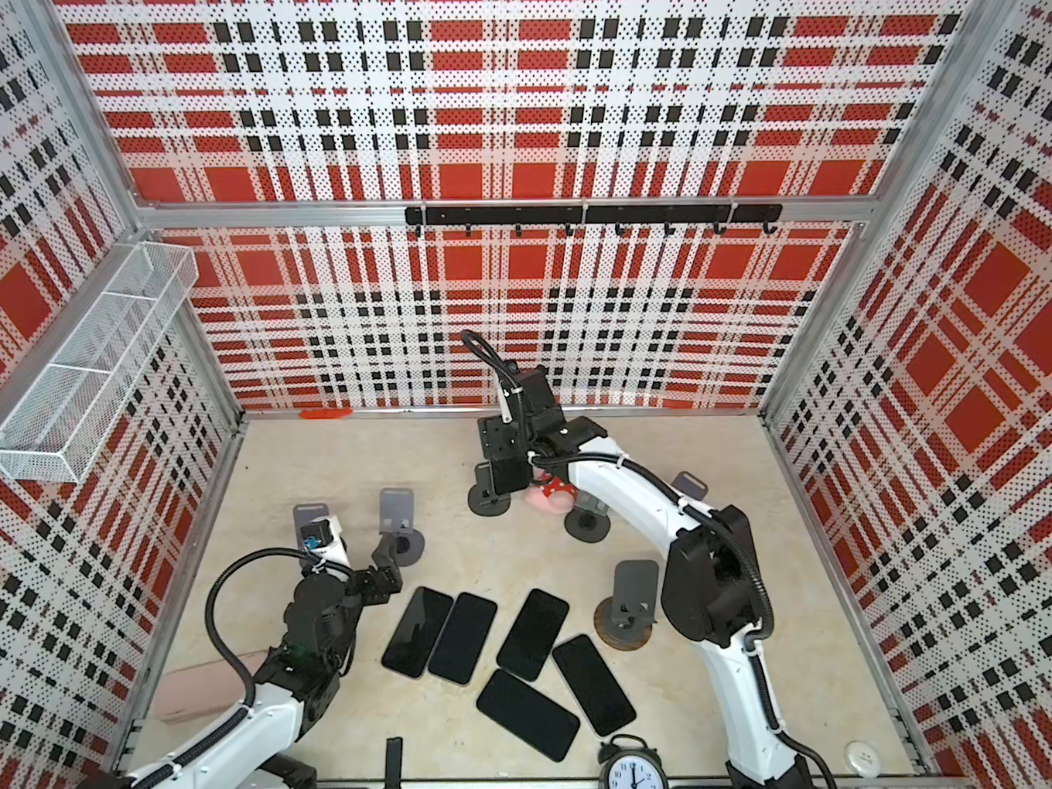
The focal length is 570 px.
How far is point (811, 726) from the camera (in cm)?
82.7
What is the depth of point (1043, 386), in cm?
66.9
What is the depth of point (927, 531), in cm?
84.4
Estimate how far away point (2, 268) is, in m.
0.680
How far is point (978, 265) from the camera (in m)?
0.757
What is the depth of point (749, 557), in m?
0.599
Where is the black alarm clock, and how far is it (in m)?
(632, 781), 0.756 m
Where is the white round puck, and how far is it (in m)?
(859, 755), 0.793 m
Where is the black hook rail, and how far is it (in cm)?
(466, 216), 89.4 cm
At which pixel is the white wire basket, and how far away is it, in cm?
(54, 430), 69.5 cm
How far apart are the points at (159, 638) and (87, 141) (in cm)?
77.2
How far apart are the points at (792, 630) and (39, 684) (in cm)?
109.0
